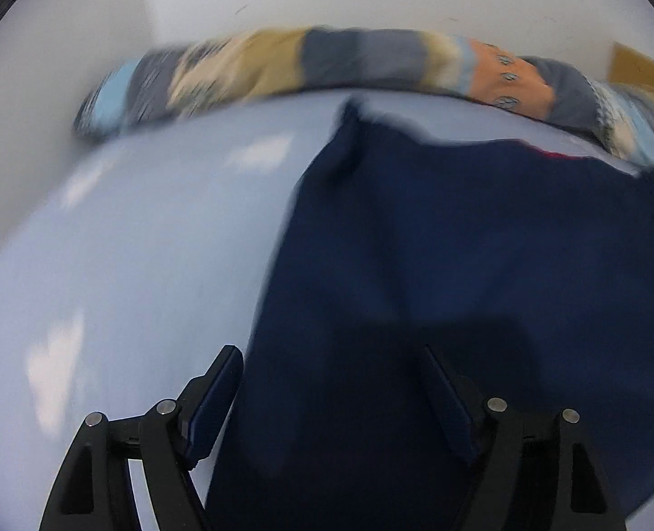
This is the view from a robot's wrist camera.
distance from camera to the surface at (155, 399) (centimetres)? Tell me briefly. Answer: Roughly 11.1 cm.
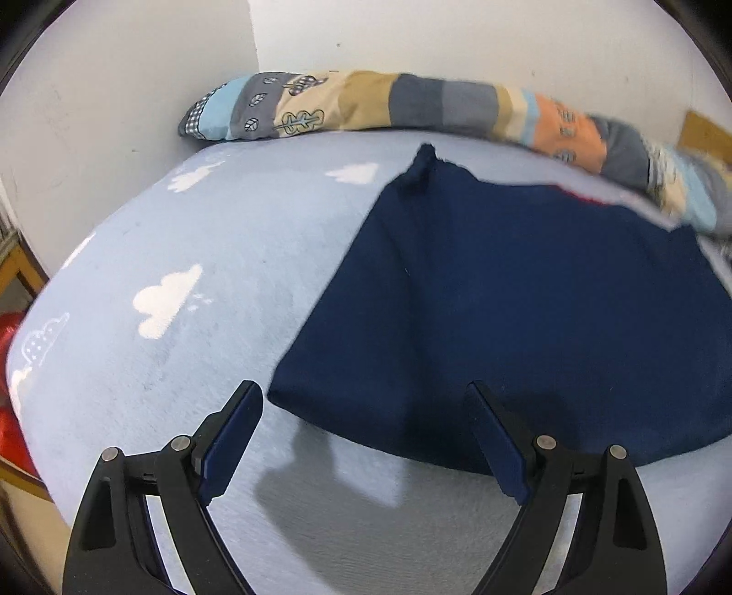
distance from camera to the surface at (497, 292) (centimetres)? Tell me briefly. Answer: Roughly 18.1 cm.
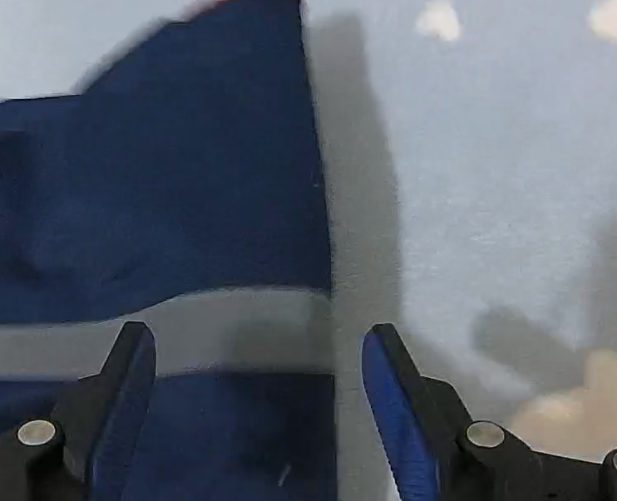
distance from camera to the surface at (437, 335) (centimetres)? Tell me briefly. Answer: Roughly 20.5 cm.
